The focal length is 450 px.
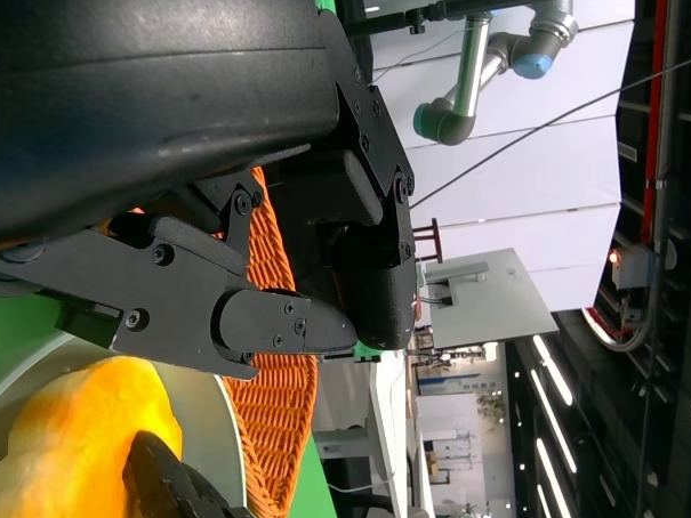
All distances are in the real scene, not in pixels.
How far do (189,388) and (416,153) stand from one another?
1.777m

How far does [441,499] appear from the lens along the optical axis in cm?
541.7

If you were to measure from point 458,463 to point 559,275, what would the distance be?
158.50 inches

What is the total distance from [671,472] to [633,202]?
2.435 meters

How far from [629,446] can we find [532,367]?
122.1cm

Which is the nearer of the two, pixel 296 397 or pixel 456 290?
pixel 296 397

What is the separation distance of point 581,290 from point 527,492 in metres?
4.187

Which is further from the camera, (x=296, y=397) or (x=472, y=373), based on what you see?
(x=472, y=373)

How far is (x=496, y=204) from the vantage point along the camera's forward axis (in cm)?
197.8

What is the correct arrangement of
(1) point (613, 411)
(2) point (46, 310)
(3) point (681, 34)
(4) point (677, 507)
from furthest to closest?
(1) point (613, 411), (4) point (677, 507), (3) point (681, 34), (2) point (46, 310)

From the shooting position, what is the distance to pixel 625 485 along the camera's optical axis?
477.8 cm

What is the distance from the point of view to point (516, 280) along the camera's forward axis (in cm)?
142.9

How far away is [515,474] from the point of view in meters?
5.354

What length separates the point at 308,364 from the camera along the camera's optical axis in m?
0.480

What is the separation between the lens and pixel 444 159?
1917 mm

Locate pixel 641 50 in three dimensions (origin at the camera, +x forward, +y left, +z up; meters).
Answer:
(3.561, -2.408, 1.697)

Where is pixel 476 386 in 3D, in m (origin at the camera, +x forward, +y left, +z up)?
(5.359, -1.577, -1.530)

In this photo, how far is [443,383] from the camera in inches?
212.72

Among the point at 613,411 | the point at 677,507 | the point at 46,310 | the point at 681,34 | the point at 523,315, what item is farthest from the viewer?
the point at 613,411

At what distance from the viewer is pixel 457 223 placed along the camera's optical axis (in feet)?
6.632

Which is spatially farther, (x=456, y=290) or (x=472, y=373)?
(x=472, y=373)

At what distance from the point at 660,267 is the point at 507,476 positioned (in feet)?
10.182

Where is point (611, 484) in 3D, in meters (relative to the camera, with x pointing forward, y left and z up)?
(5.001, -3.017, -2.559)
